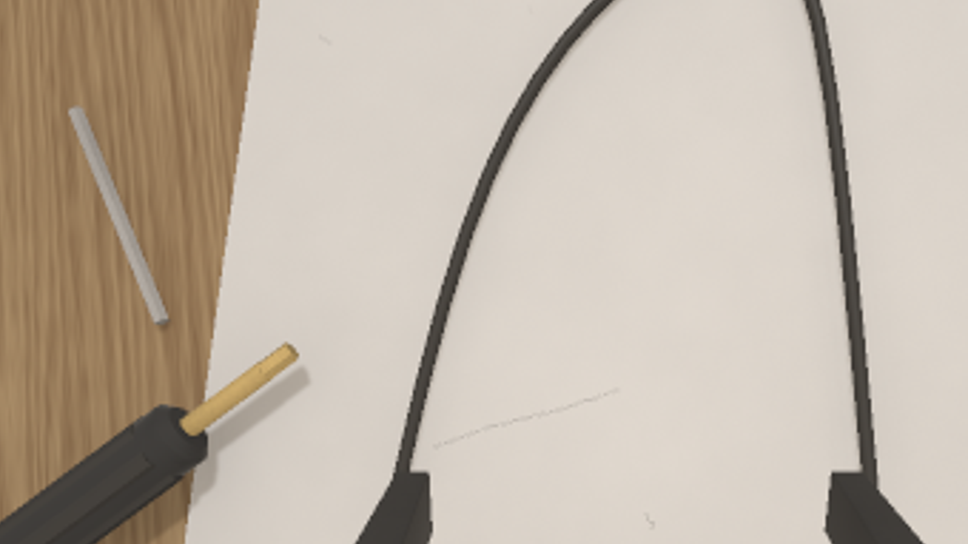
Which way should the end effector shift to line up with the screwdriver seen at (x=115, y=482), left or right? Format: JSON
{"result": "left"}
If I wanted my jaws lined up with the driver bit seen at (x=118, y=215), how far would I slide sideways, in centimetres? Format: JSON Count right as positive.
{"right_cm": -15.1}
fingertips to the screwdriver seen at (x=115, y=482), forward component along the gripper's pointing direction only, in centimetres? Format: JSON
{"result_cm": 10.0}
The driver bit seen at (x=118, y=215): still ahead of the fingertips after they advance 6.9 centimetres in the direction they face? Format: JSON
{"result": true}
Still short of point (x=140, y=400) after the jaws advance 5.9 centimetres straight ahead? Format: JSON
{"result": true}
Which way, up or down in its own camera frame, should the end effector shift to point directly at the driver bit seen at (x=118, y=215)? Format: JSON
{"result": "up"}
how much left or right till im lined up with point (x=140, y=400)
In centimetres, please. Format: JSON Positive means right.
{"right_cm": -14.4}
